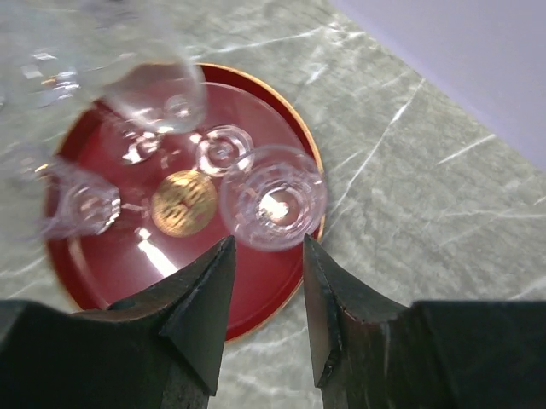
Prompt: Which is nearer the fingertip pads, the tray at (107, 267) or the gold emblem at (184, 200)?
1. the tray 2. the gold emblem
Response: 2.

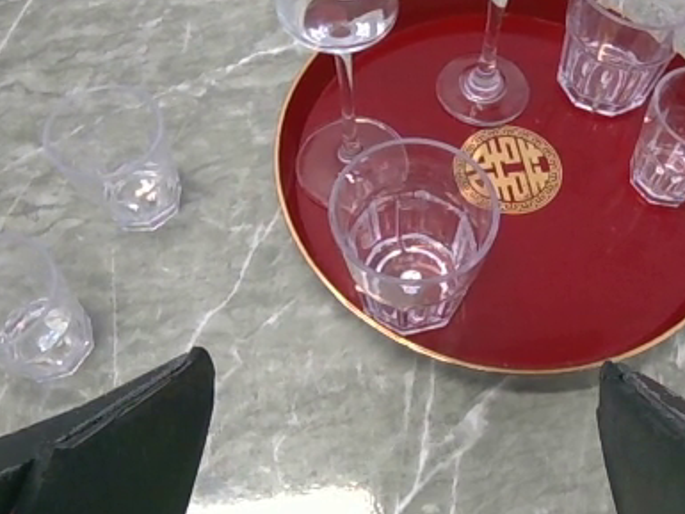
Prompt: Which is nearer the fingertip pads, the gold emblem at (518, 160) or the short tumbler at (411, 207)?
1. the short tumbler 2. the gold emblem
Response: 1.

